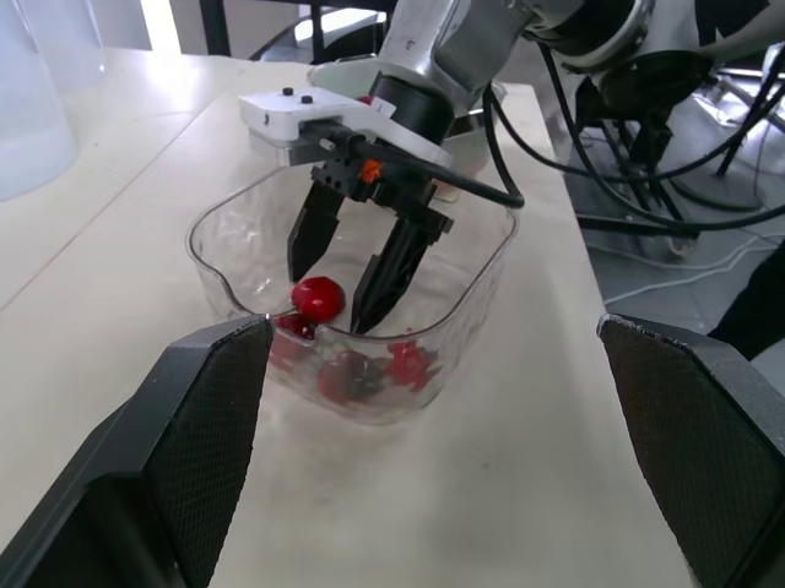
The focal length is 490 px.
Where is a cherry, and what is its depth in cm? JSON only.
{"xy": [317, 297], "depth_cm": 28.3}
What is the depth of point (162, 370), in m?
0.069
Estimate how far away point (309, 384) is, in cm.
24.8
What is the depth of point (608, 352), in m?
0.100
